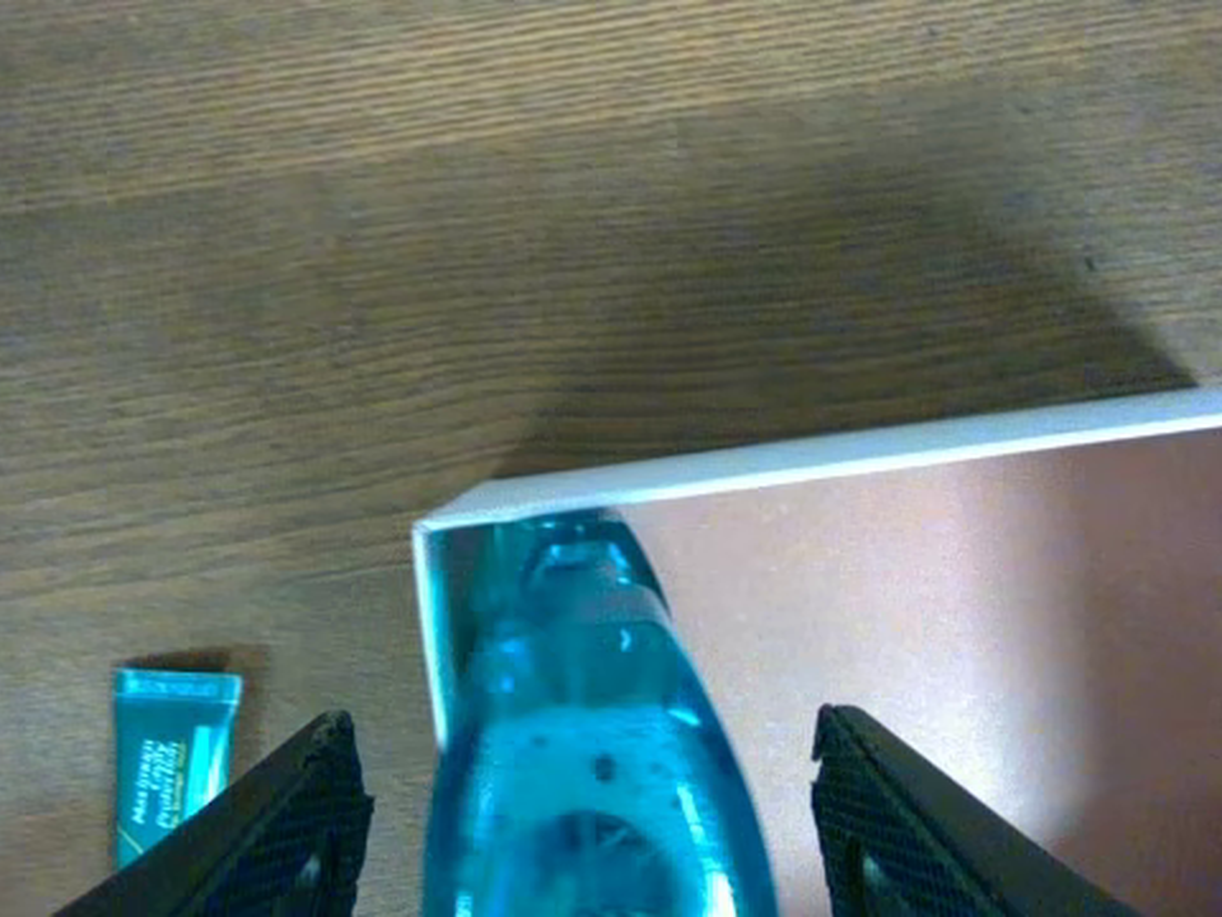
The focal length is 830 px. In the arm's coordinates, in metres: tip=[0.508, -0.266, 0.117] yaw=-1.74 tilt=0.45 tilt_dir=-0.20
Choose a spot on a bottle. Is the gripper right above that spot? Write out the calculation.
Bottle: at (591, 824)
Going straight down, the gripper lands at: (589, 753)
Offset right in the picture ≈ 0.001 m
Offset up in the picture ≈ 0.001 m
Picture right, in the arm's axes = (cos(yaw), sin(yaw)) = (cos(-1.74), sin(-1.74)) = (-0.168, -0.986)
Picture up, in the arm's axes = (-sin(yaw), cos(yaw)) = (0.986, -0.168)
Move = offset right × picture right + offset up × picture up = 0.001 × (-0.168, -0.986) + 0.001 × (0.986, -0.168) = (0.001, -0.001) m
New position = tip + move = (0.508, -0.266) + (0.001, -0.001) = (0.509, -0.267) m
Distance to move = √(0.001² + (-0.001)²) = 0.001 m
Lined up (within 0.02 m)? 0.001 < 0.02, so yes
